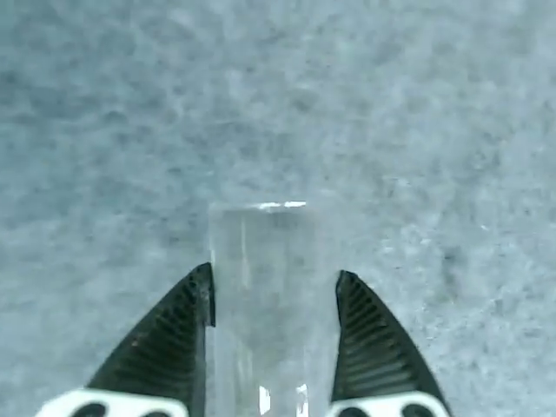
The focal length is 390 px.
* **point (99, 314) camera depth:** 14.2 centimeters.
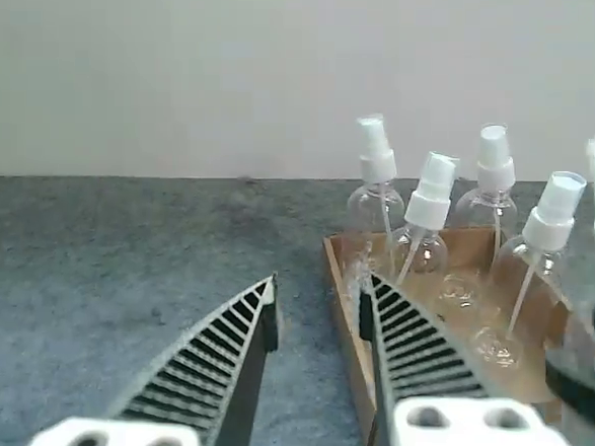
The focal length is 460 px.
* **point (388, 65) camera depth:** 44.0 centimeters.
